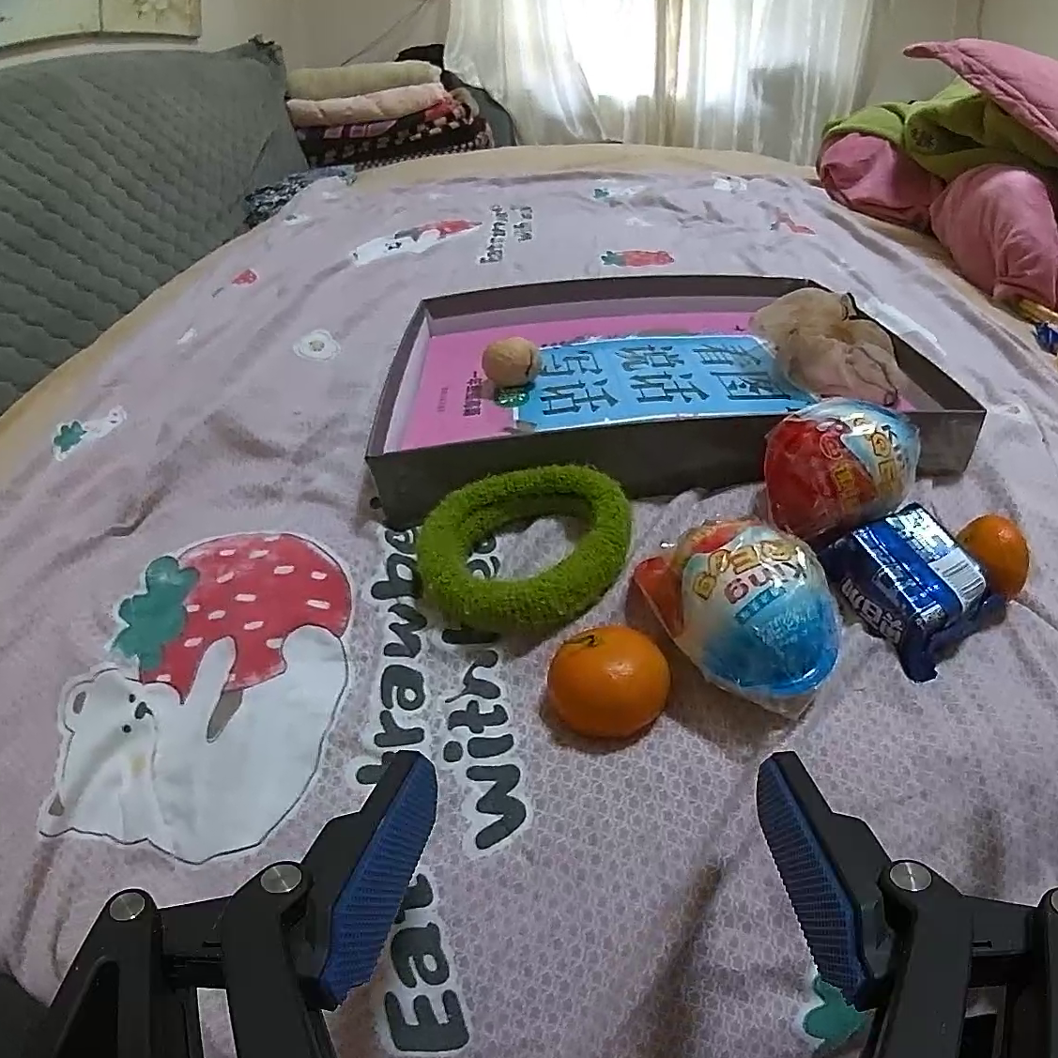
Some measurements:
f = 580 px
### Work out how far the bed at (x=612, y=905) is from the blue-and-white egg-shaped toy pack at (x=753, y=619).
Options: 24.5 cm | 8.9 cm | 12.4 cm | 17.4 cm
8.9 cm

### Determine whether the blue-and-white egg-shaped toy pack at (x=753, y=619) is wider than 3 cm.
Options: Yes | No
Yes

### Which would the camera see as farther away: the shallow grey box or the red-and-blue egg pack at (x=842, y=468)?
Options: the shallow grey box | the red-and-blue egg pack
the shallow grey box

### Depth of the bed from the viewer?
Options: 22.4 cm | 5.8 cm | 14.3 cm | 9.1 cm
14.3 cm

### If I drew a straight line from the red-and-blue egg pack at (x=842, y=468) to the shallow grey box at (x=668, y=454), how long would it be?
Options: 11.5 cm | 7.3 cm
7.3 cm

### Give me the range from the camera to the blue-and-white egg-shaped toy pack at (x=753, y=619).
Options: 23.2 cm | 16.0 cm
16.0 cm

